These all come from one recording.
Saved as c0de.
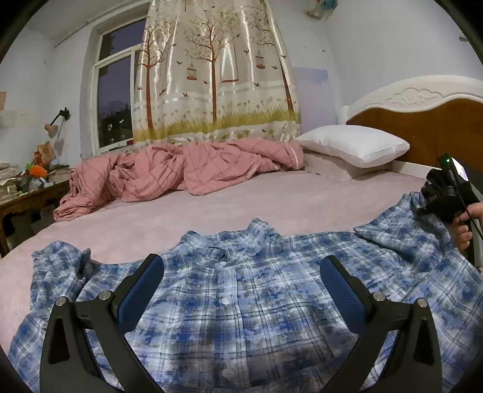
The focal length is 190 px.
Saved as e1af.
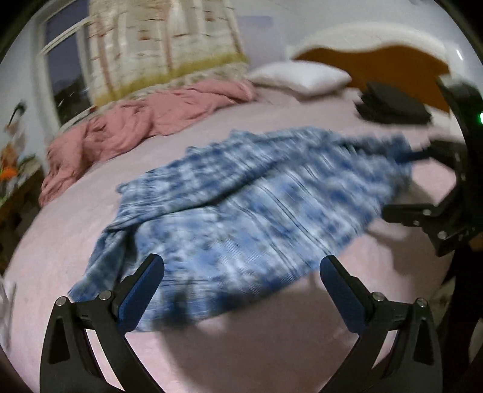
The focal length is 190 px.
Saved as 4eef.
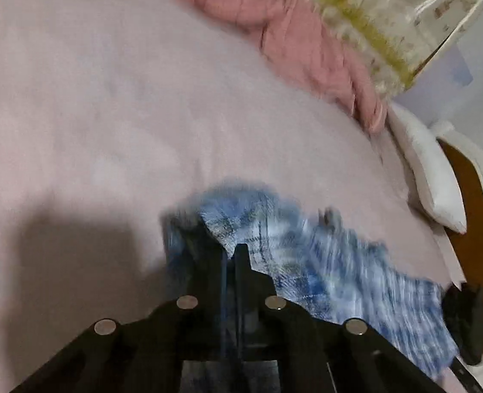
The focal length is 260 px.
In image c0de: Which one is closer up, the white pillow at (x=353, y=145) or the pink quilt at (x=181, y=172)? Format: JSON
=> {"estimate": "white pillow"}
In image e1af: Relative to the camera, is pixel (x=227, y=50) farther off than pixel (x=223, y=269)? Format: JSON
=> {"estimate": true}
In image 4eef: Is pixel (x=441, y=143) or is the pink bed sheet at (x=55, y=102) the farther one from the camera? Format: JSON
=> {"estimate": "pixel (x=441, y=143)"}
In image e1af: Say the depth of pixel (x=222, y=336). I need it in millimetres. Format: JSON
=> {"estimate_mm": 126}
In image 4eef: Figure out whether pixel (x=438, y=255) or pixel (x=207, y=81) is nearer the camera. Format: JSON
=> {"estimate": "pixel (x=207, y=81)"}
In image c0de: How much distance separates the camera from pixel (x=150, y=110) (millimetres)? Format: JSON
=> {"estimate_mm": 1110}
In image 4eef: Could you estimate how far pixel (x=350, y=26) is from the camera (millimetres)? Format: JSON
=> {"estimate_mm": 968}
